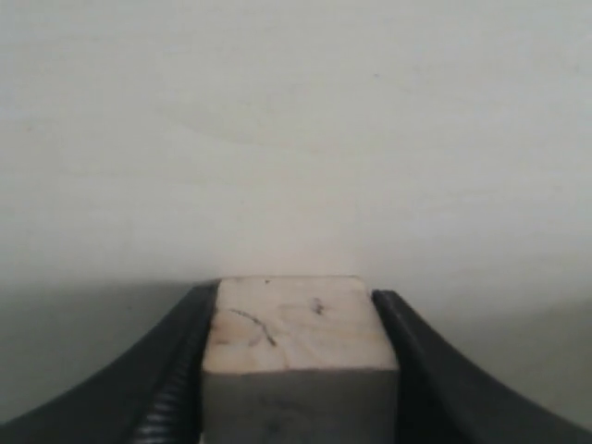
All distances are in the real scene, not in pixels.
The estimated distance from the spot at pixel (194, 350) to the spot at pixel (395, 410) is 3.7 cm.
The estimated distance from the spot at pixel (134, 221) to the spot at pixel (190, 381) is 6.0 cm.
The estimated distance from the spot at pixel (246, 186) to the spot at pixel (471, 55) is 6.5 cm.
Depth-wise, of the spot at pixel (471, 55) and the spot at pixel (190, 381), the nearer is the spot at pixel (190, 381).
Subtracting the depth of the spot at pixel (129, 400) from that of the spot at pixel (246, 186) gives 5.8 cm.
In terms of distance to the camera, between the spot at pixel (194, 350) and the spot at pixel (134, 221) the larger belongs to the spot at pixel (134, 221).
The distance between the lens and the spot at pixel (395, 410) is 6.7 cm.
